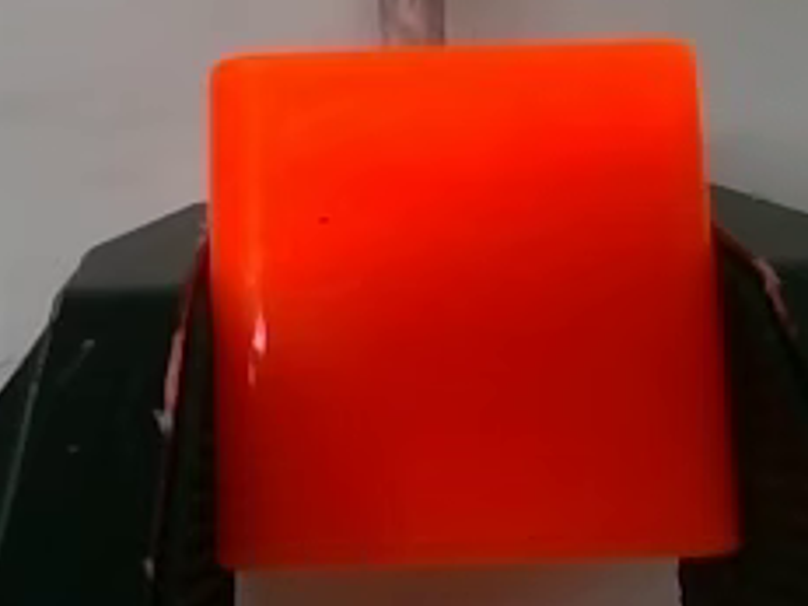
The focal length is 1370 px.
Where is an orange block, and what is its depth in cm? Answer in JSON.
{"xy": [463, 267], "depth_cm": 7.8}
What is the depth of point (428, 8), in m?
0.10
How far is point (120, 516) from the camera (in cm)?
6.3
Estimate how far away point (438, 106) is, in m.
0.08
